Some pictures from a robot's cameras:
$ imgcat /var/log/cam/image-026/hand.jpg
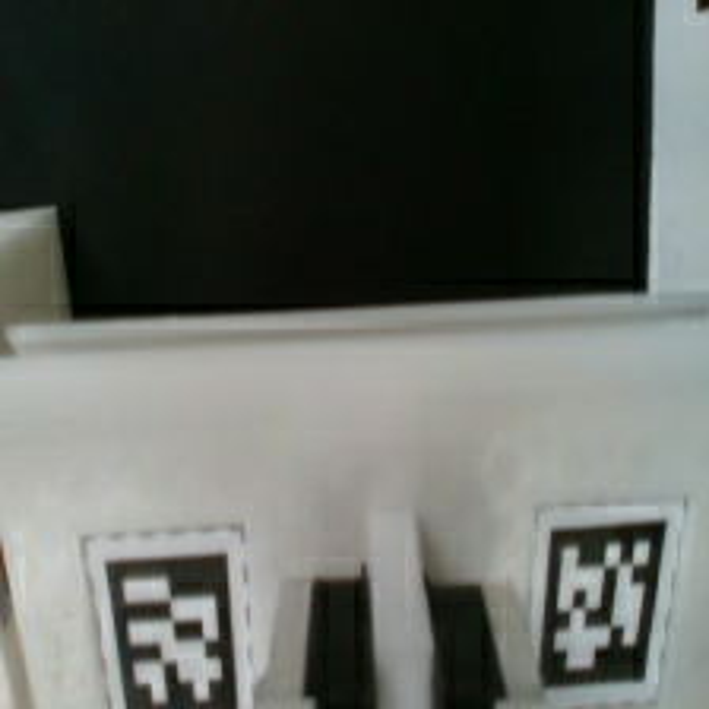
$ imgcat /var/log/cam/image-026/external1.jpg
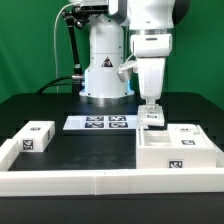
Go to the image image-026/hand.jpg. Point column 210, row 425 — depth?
10.8 centimetres.
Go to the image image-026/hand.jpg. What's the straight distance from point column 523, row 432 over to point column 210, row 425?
6.8 centimetres.
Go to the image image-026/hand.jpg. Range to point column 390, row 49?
12.7 centimetres.
